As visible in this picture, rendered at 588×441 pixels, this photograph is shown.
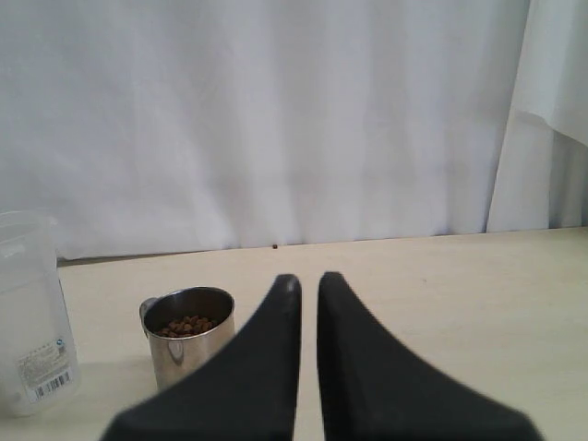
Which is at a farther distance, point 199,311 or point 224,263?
point 224,263

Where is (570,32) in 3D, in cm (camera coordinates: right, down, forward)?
(38.6, -26.2, 63.1)

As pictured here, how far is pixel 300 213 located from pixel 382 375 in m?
0.648

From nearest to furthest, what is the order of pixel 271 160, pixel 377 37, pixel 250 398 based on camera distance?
pixel 250 398, pixel 377 37, pixel 271 160

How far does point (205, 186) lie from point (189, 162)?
0.141 ft

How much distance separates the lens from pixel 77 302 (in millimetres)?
601

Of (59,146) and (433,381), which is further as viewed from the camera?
(59,146)

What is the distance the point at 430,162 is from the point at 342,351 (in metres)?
0.668

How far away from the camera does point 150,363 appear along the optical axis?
0.481 meters

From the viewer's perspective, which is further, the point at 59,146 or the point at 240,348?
the point at 59,146

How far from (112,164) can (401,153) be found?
1.409 feet

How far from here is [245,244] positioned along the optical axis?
0.728 metres

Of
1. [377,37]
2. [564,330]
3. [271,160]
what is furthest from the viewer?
[271,160]

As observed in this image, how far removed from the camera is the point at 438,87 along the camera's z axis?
26.03 inches

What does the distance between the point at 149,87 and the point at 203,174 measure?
143 millimetres

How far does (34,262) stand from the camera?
1.284 feet

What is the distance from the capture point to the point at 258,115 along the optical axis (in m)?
0.652

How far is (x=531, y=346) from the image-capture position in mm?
481

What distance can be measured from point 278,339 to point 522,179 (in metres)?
0.747

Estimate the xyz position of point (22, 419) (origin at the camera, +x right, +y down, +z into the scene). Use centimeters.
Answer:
(-24.3, 17.8, 41.6)

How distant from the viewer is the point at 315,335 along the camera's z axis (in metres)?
0.507

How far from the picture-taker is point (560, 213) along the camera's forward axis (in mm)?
759

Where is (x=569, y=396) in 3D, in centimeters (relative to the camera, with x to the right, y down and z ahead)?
(24.4, 15.6, 41.4)
